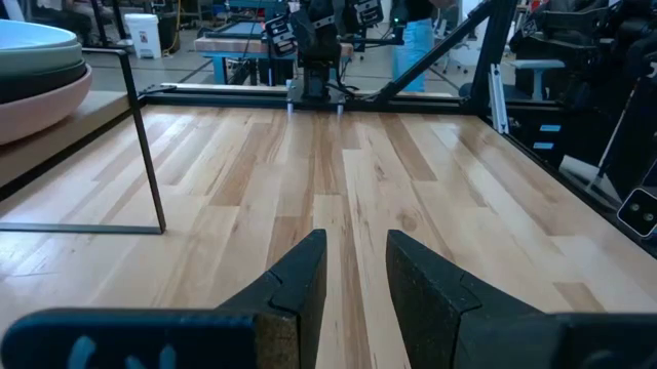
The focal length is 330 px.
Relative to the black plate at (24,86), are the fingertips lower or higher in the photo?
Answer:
lower
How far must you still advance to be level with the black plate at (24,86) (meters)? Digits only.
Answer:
0.075
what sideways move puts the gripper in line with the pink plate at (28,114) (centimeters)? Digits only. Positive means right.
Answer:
-16.6
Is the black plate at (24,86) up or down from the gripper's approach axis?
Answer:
up
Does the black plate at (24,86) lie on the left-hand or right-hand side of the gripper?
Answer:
left
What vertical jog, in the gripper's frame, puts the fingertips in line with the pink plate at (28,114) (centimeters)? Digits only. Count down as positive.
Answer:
-3.3
